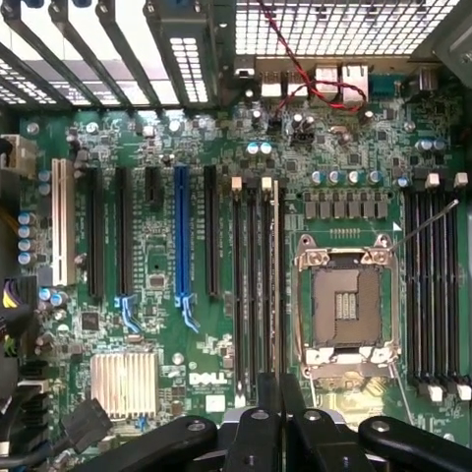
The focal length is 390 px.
**In the camera image, the ram is present on which side of the CPU socket: left or right?
1: left
2: right**
1

**Suppose a bug flipped the camera feed horizontally. Would the ram then show up to the left or right of the heatsink?
1: right
2: left**
2

**In a coordinate system for this image where y increases upward, would the heatsink get a higher y value than the CPU socket?
1: no
2: yes**
1

**If you average the pixel positions of the CPU socket and the heatsink, is the result to the left or right of the heatsink?
1: left
2: right**
2

